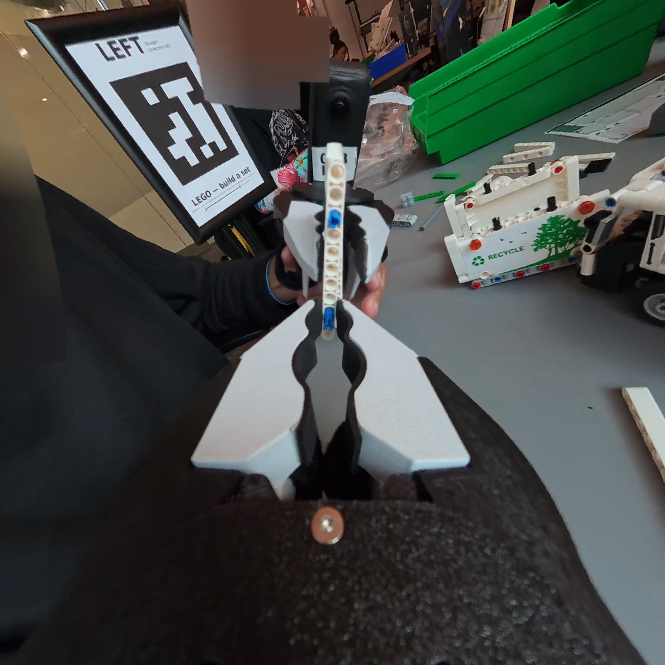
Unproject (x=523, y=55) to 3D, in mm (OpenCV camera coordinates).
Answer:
(250, -362, 364)

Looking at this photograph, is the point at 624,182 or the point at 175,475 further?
the point at 624,182

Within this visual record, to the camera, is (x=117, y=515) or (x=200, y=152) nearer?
(x=117, y=515)

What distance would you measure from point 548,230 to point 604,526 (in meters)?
0.18

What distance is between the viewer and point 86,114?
181.5 centimetres

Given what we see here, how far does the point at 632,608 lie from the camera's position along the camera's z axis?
0.334 feet

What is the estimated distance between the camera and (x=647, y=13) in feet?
1.10

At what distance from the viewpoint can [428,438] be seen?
69mm

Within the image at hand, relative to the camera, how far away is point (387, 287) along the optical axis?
302mm

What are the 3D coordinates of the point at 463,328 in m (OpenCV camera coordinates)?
(0.104, -0.003, 0.221)

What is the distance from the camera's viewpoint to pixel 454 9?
0.99 m

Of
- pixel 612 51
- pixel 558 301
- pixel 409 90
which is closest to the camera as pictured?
pixel 558 301

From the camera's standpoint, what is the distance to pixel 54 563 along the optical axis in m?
0.19

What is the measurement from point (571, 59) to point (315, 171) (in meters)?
0.41

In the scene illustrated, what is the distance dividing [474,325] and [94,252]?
0.40 metres

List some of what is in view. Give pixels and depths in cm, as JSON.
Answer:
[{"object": "green bin", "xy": [522, 82], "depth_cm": 38.6}, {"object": "framed marker sign", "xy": [154, 118], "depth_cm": 45.4}]

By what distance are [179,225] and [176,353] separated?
2467 millimetres

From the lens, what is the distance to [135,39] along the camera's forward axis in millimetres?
427
